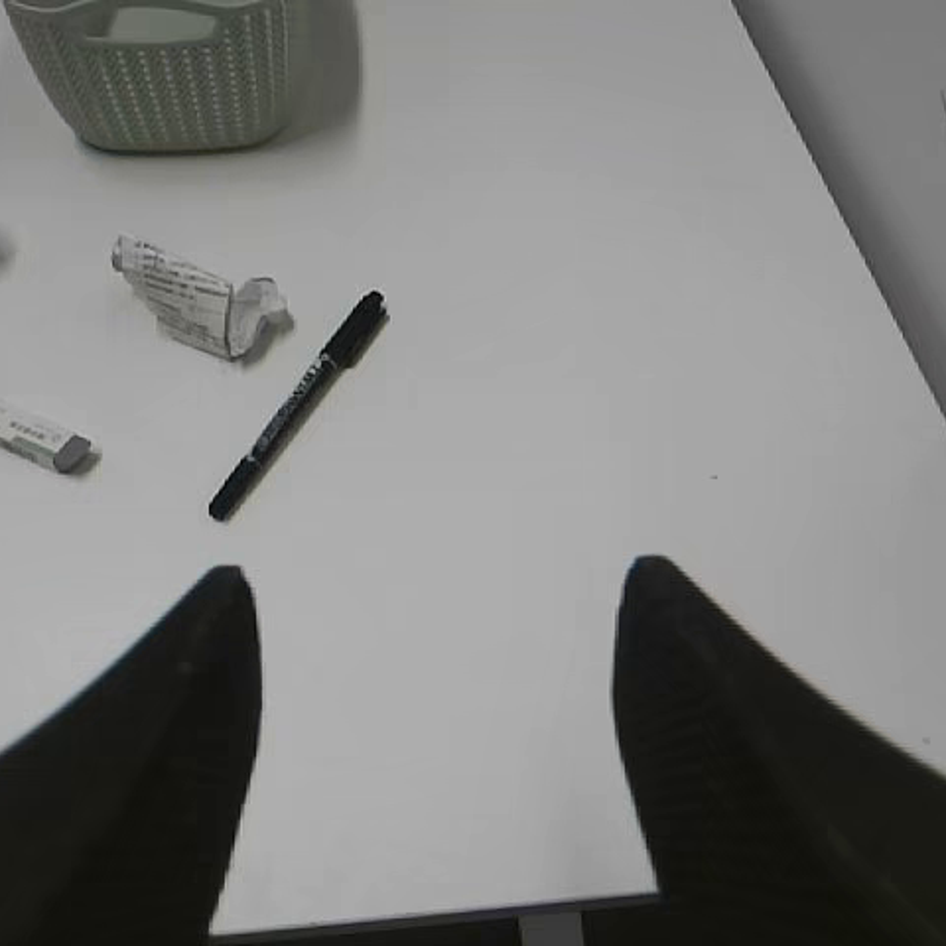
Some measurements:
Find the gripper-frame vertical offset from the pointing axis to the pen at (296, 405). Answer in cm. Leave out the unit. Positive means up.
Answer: -8.7
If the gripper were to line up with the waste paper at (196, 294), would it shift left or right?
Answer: left
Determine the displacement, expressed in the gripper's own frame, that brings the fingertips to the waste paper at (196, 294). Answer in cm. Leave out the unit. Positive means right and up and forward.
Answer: -10.2, -4.5, 31.4
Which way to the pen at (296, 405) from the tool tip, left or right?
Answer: left
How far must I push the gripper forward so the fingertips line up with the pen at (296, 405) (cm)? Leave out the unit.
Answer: 28.8
